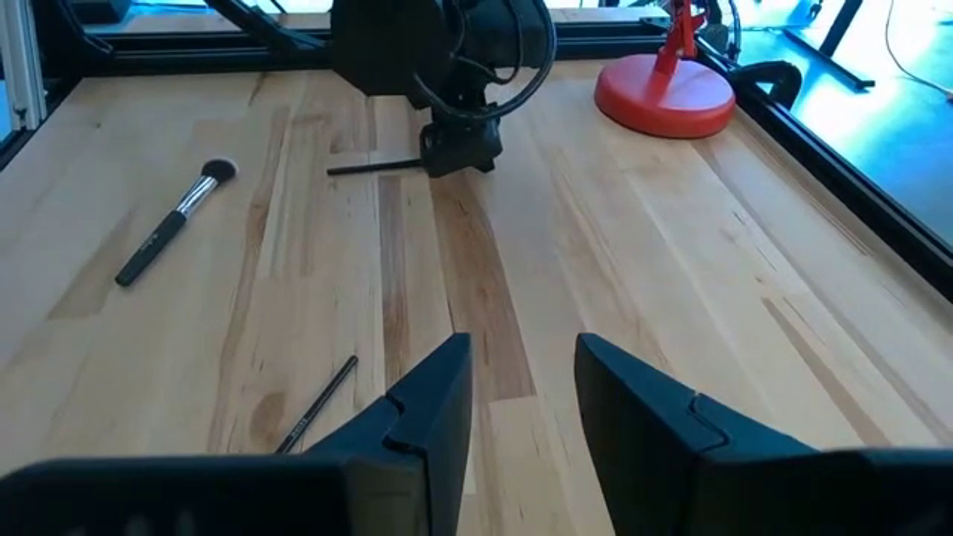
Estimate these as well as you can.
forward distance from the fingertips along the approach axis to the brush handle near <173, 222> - 0.255 m
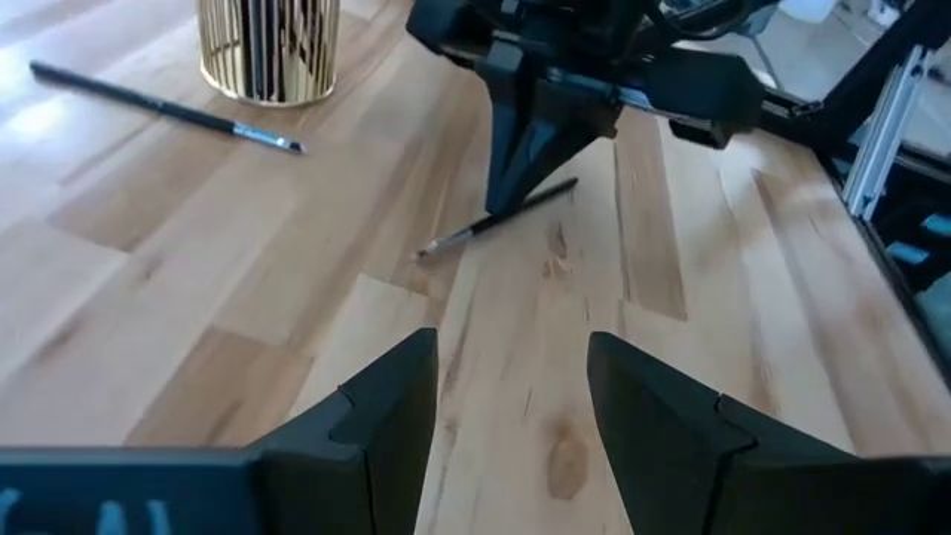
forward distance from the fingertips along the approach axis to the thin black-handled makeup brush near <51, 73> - 0.174 m
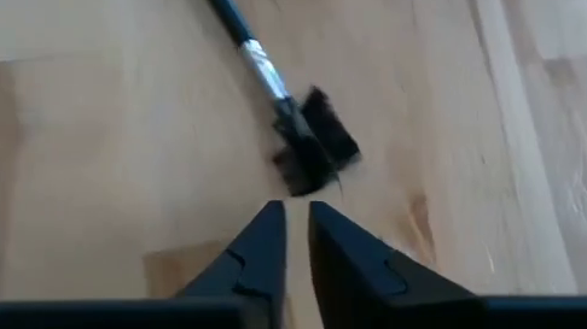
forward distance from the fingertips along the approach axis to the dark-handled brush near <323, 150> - 0.019 m
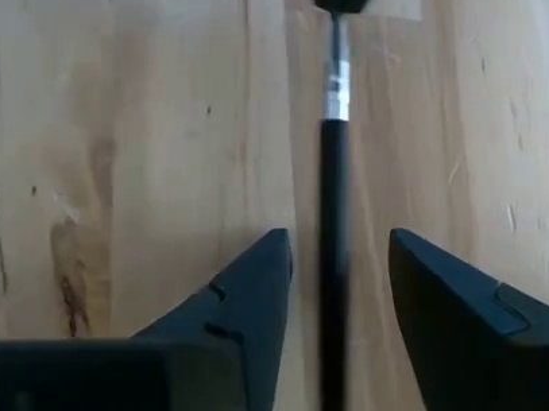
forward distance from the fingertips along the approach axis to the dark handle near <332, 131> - 0.016 m
